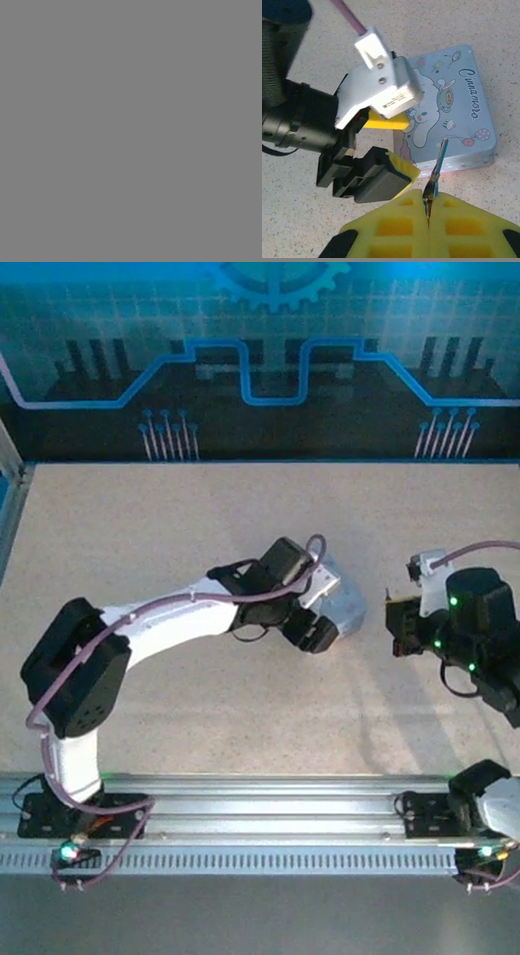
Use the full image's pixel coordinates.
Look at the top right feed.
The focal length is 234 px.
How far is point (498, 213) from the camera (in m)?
0.30
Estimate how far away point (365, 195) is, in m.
0.22
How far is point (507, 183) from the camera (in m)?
0.32
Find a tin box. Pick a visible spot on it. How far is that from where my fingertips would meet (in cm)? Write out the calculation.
Where the fingertips would meet: at (429, 204), depth: about 9.3 cm
Tin box: at (456, 106), depth: about 30.7 cm
Forward = object depth - fingertip depth = 30.7 - 9.3 = 21.4 cm
Right of the fingertips: about 3.9 cm
Down from the fingertips: about -4.9 cm
Distance = sqrt(forward^2 + right^2 + down^2) = sqrt(21.4^2 + 3.9^2 + (-4.9)^2) = 22.3 cm
